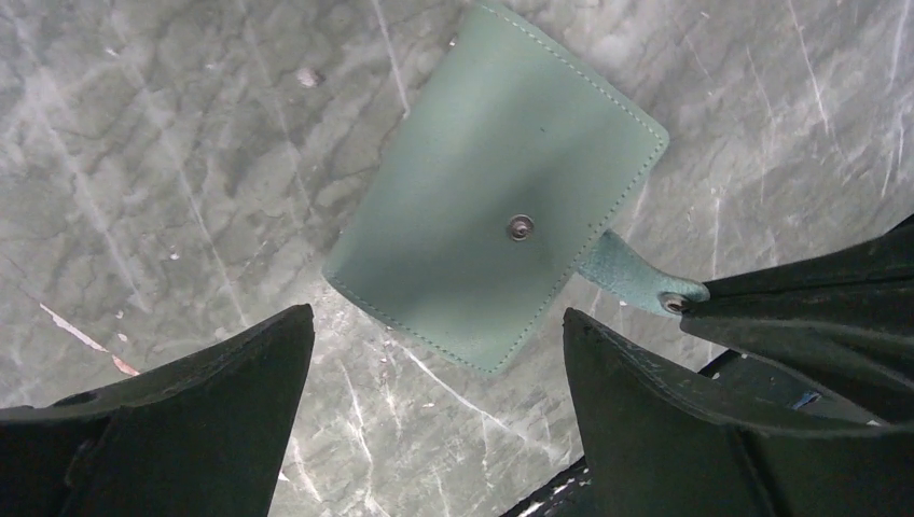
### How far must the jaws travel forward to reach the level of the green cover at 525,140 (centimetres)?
4 centimeters.

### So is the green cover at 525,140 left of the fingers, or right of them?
Right.

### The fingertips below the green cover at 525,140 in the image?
Yes.

